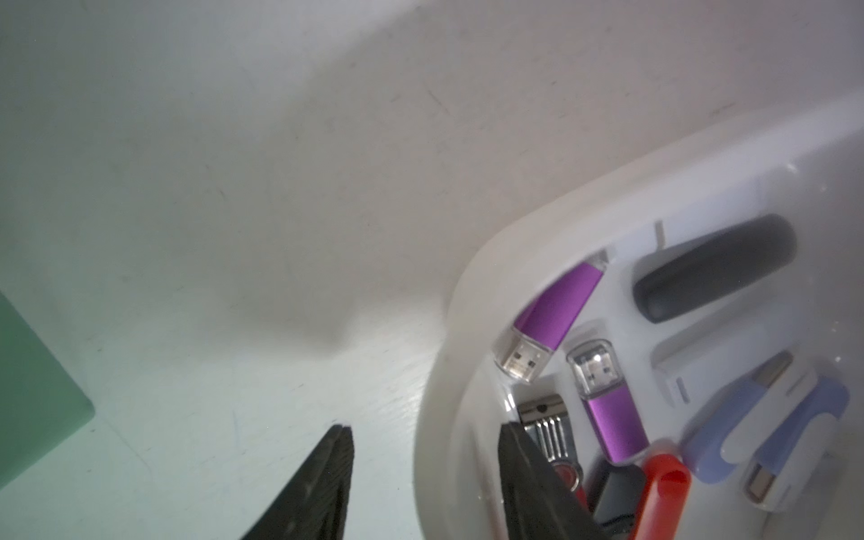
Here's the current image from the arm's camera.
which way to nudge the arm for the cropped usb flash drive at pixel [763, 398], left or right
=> It's right for the cropped usb flash drive at pixel [763, 398].
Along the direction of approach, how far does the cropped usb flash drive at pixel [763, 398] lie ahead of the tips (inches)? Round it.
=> I'd say 1 in.
